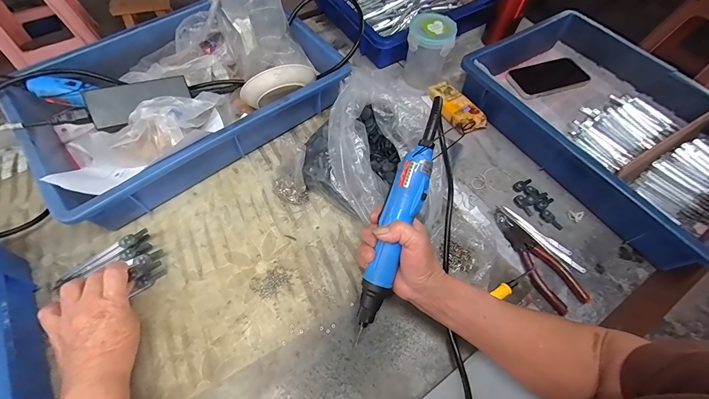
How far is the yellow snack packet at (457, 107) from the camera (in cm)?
54.4
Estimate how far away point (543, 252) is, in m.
0.414
